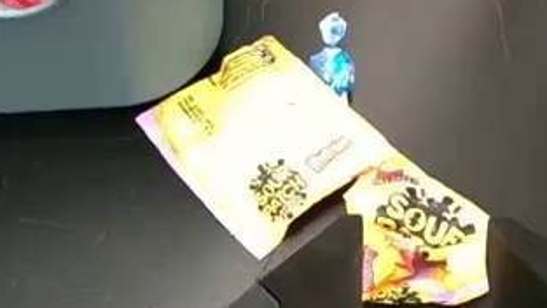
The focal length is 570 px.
Q: Is the small blue-wrapped lollipop at (332, 62) nearer than 10 centimetres to the camera or not? Return JSON.
A: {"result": false}
Q: Between the point at (294, 51) and the point at (266, 207), which is at greater depth? Return JSON.
A: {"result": "point at (294, 51)"}
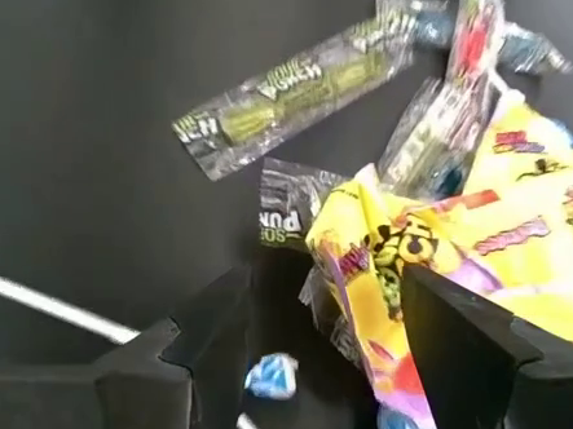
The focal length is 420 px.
Q: Is the point at (109, 237) nearer than 10 centimetres to the camera or not? Return JSON.
A: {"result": false}
